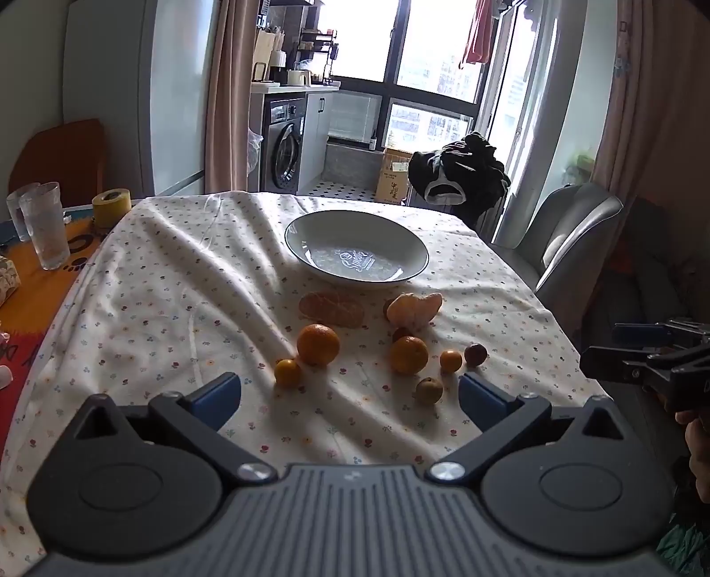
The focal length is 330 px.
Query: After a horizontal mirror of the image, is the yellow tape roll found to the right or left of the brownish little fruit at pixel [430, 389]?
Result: right
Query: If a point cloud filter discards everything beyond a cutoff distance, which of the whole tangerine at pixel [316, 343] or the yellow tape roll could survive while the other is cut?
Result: the whole tangerine
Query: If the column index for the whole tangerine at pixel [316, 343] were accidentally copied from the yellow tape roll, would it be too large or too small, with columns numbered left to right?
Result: too small
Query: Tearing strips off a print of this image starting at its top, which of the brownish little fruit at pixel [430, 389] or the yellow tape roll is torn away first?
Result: the yellow tape roll
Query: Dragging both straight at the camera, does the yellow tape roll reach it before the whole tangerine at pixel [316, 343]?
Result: no
